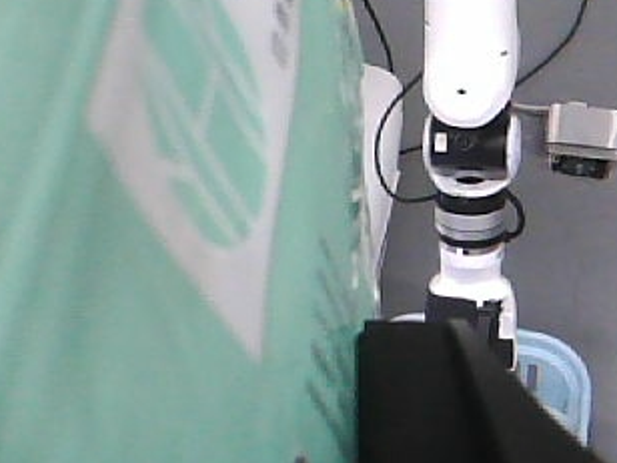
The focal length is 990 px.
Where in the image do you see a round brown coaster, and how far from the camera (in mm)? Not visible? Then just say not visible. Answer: not visible
Is the spot at (301, 57) more than 200 mm from where the picture was taken? Reply YES or NO. Answer: NO.
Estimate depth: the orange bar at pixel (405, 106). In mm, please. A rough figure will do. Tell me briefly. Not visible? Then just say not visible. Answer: not visible
Is the spot at (423, 349) at a shallower depth than the white label at pixel (203, 61)? Reply YES or NO. Not visible? Then just say not visible. Answer: NO.
